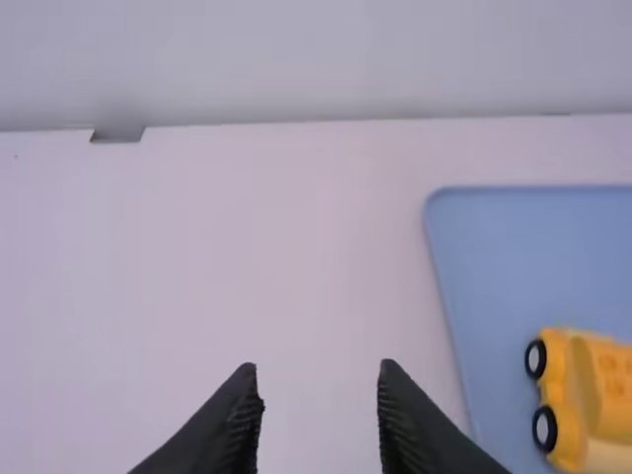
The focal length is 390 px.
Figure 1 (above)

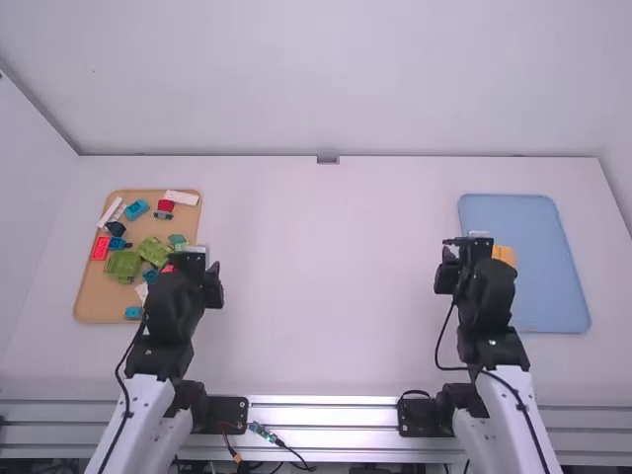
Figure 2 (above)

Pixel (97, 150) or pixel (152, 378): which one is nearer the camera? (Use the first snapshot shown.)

pixel (152, 378)

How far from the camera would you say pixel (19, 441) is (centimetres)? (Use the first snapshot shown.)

27 cm

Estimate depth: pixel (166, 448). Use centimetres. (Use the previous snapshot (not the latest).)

6 cm

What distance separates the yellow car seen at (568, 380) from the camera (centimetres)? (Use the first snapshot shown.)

25 cm

